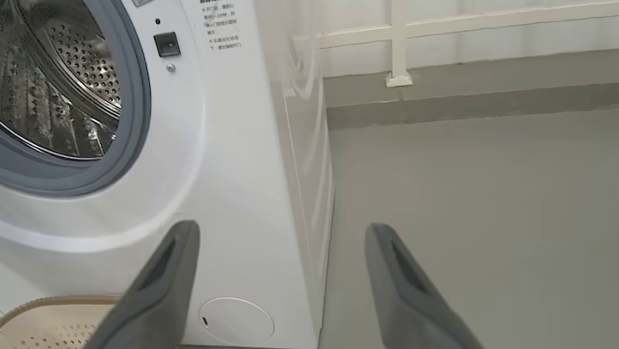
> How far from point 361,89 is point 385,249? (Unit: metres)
Just about 1.114 metres.
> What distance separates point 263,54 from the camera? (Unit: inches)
Roughly 14.4 inches.
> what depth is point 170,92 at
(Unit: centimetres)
About 40.8 centimetres from the camera.
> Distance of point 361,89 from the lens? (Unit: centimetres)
Roughly 117.8 centimetres from the viewpoint.
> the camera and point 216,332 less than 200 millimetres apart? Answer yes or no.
No
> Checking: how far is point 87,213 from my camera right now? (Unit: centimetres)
About 51.0 centimetres.
